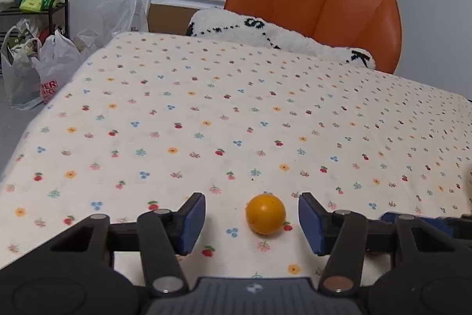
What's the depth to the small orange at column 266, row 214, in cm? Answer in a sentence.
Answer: Seen from the camera, the small orange at column 266, row 214 lies at a depth of 17.0 cm.
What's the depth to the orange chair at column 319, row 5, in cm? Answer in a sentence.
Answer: Seen from the camera, the orange chair at column 319, row 5 lies at a depth of 74.4 cm.
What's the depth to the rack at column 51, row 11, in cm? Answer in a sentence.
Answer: Seen from the camera, the rack at column 51, row 11 lies at a depth of 115.9 cm.
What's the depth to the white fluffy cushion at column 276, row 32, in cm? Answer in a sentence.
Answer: Seen from the camera, the white fluffy cushion at column 276, row 32 lies at a depth of 68.7 cm.
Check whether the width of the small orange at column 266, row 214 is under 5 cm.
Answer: yes
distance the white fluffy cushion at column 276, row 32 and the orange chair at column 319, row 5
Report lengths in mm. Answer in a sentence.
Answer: A straight line from the white fluffy cushion at column 276, row 32 to the orange chair at column 319, row 5 would be 174 mm long.
